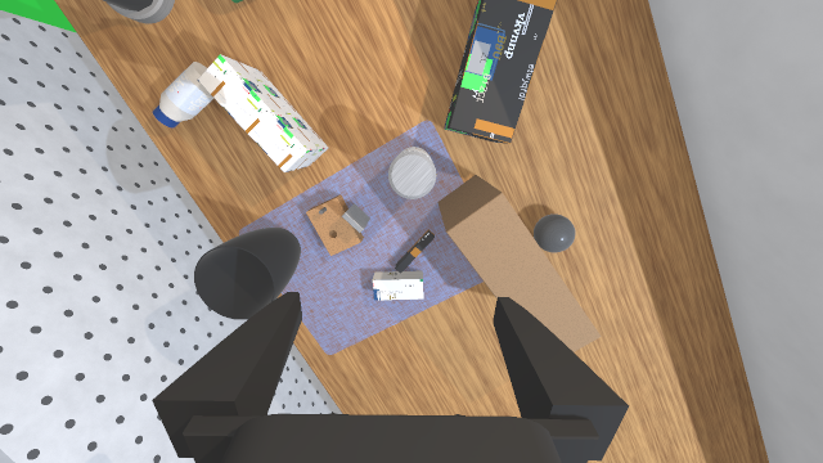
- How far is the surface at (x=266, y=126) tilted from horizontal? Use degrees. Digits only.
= 0
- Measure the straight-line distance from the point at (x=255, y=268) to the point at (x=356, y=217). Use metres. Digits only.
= 0.192
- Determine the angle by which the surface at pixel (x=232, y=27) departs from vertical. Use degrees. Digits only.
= 90
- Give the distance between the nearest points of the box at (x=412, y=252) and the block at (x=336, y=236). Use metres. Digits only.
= 0.067
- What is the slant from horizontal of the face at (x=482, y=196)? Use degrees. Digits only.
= 90
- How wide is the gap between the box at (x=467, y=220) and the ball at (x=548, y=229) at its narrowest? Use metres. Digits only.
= 0.013
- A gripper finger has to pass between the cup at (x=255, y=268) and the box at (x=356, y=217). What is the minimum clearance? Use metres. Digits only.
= 0.091
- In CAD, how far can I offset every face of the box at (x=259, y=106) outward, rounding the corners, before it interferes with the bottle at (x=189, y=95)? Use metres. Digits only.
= 0.018
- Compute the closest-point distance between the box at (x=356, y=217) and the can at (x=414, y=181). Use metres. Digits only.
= 0.079
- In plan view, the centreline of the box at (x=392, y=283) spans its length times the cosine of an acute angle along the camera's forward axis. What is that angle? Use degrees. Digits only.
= 83
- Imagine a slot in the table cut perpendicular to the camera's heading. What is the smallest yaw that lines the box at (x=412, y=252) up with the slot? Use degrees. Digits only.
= 49
